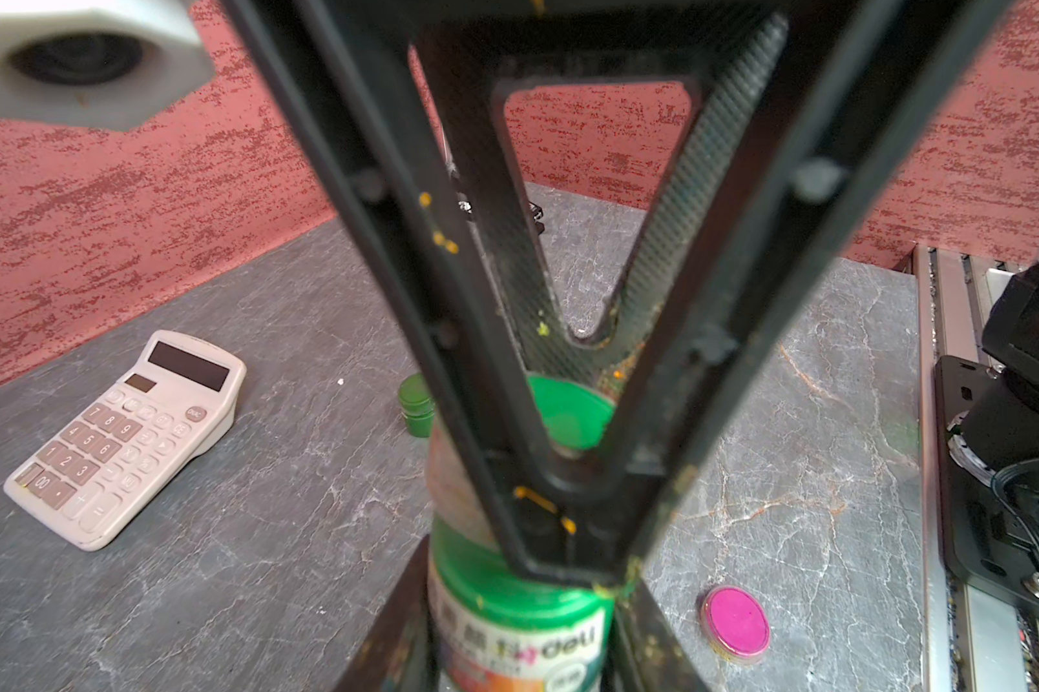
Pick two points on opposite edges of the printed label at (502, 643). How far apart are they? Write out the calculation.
Real size: about 2.6 cm
Opposite edges: (436, 625), (598, 669)
Apparent size = sqrt((598 - 436)^2 + (669 - 625)^2) = 168 px
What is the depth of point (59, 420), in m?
0.381
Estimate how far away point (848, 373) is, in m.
0.385
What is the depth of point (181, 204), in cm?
52.4
